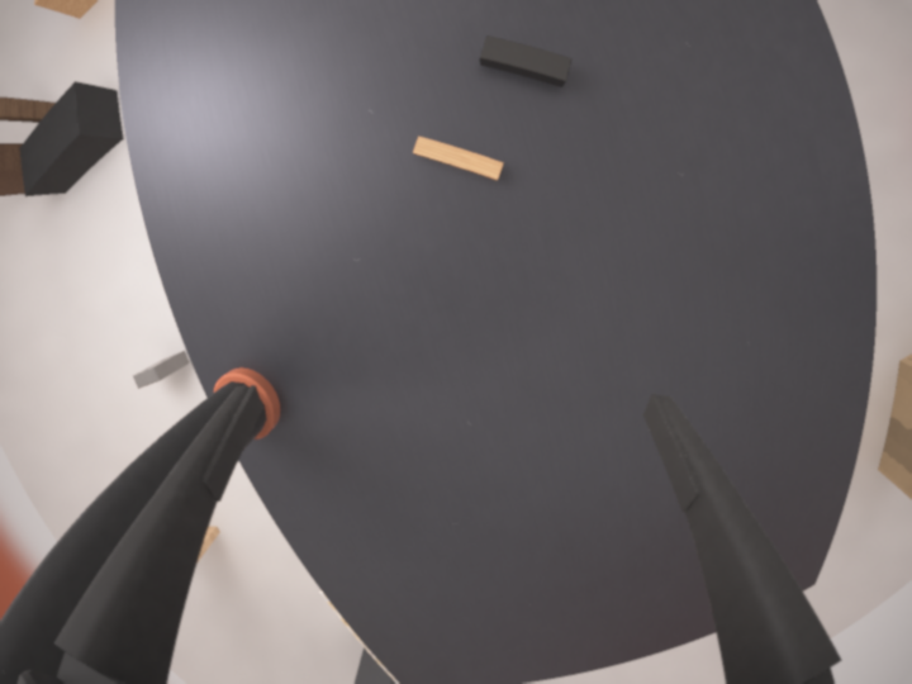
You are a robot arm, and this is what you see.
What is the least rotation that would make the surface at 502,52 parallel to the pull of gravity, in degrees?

90 deg

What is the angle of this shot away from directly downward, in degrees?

18 deg

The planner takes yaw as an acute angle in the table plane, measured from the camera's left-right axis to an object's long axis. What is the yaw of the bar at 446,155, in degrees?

19 deg

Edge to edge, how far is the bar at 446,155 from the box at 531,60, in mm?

92 mm

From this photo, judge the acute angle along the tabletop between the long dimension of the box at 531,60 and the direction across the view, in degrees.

15 deg

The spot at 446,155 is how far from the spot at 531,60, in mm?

125 mm

